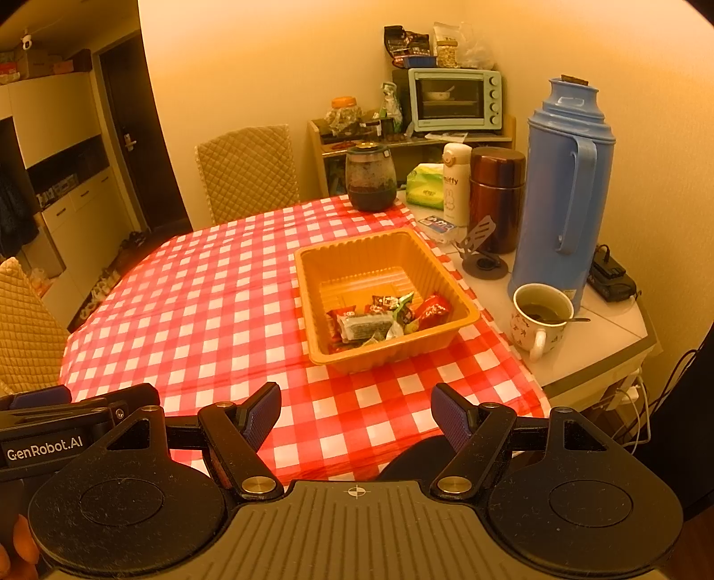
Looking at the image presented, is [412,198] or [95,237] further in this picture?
[95,237]

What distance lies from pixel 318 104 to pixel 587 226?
144.9 cm

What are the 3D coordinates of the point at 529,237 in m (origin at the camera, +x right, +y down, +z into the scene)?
(0.255, -0.103, 0.435)

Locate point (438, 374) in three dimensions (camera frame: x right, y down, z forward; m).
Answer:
(0.108, 0.086, 0.419)

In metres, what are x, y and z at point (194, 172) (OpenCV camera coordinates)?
(-0.832, -0.699, 1.483)

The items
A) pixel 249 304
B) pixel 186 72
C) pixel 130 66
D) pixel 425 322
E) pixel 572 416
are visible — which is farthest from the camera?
pixel 130 66

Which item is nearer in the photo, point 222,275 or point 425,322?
point 425,322

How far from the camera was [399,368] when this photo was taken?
434 millimetres

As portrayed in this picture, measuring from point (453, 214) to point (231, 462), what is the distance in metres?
0.73

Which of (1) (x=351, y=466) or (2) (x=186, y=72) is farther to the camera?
(2) (x=186, y=72)

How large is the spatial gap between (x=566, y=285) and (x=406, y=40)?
4.916ft

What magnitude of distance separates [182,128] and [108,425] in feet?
5.62

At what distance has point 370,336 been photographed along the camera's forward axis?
1.480 ft

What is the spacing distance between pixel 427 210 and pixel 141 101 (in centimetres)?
317.3

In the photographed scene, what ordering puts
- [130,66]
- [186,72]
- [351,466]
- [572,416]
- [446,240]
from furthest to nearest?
[130,66] > [186,72] > [446,240] > [351,466] > [572,416]

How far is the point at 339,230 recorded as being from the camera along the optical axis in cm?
76.0

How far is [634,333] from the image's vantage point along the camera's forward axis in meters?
0.41

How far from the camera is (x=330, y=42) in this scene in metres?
1.22

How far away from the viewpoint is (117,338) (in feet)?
1.80

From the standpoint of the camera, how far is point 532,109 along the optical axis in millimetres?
1068

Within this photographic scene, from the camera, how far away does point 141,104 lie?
2.27 m

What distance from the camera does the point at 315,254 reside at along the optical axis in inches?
22.72

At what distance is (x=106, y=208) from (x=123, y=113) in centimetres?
99.2
